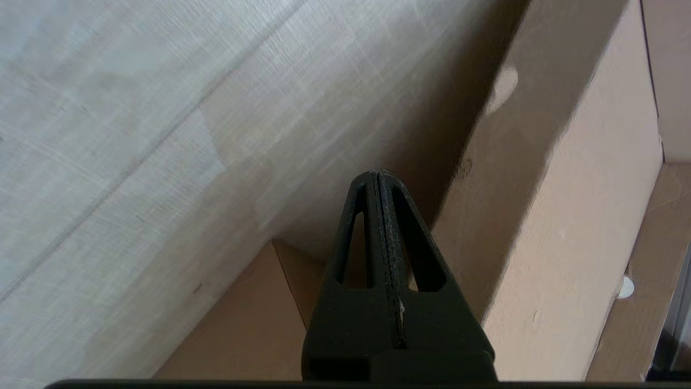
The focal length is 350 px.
Query: Give me the depth of pixel (73, 294).
[A] 69.8 centimeters
[B] 35.8 centimeters
[C] 18.4 centimeters
Result: [C] 18.4 centimeters
Query: Given pixel (44, 354) and pixel (41, 130), return the one closer to the camera.
[A] pixel (44, 354)
[B] pixel (41, 130)
Result: [B] pixel (41, 130)
Query: Find which of pixel (19, 206) and pixel (38, 330) lies farther from the camera.
[A] pixel (19, 206)
[B] pixel (38, 330)
Result: [B] pixel (38, 330)
Query: Does the gap between the lens and pixel (16, 350) exceed 10 centimeters?
[A] Yes
[B] No
Result: [A] Yes
Query: What's the distance from my viewpoint to pixel (26, 357)?
[A] 3.3 centimeters
[B] 10.5 centimeters
[C] 5.9 centimeters
[D] 18.6 centimeters
Result: [D] 18.6 centimeters
Query: Say how far pixel (26, 357) is from pixel (16, 350). (in centimeters)
Result: 0.8 centimeters
